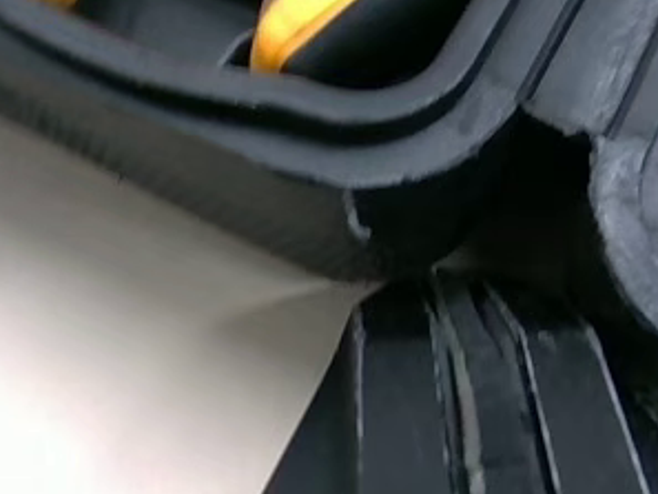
Depth of pixel (297, 202) from the viewer in cm?
7.5 cm or so.
6 cm — is pixel (207, 45) closer than that to the camera? Write 1 for yes and 0 for no.
0
At what distance from the camera does pixel (36, 58) appear in cm?
Depth: 7.6 cm.
Say the depth of pixel (515, 415). Use cm.
I'd estimate 6.1 cm.
Give me the depth of pixel (147, 441). Use cm.
The camera is 9.2 cm from pixel (147, 441).
Tell me how far into the scene pixel (160, 337) sits, measured from the camera. Use cm.
It's 9.7 cm away.
